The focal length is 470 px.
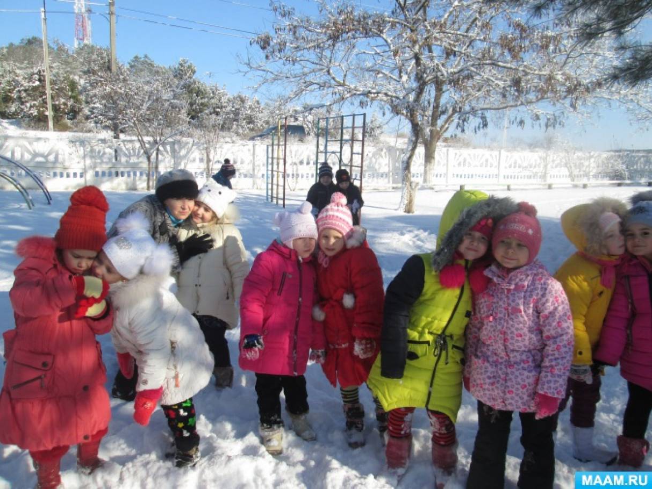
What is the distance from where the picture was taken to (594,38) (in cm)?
480

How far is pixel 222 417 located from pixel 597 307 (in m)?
2.27

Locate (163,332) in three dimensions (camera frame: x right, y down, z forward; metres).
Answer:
(-0.79, 0.43, 2.26)

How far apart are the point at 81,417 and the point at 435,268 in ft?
5.92

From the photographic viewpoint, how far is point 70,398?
2.11 meters

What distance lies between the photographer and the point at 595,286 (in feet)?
7.95

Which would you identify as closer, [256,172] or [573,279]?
[573,279]

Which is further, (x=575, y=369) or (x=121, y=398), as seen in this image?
(x=121, y=398)

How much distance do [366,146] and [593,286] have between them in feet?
67.9

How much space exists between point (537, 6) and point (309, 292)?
4.17 meters

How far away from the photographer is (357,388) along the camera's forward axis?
2.90m

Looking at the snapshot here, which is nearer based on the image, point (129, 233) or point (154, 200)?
point (129, 233)

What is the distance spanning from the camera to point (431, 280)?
2363 millimetres

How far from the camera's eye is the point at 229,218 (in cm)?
323

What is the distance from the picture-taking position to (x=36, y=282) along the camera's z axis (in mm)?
1972

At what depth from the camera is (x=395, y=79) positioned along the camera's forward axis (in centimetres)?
1210

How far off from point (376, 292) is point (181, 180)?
1.41m

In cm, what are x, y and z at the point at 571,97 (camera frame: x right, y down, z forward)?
(640, -383, 1218)

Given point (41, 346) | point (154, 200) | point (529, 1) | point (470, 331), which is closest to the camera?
point (41, 346)

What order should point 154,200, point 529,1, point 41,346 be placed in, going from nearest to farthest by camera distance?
1. point 41,346
2. point 154,200
3. point 529,1

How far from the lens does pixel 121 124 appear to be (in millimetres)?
20172

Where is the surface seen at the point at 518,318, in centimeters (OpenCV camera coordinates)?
(90, 35, 219)

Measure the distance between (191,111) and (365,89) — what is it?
1741 centimetres
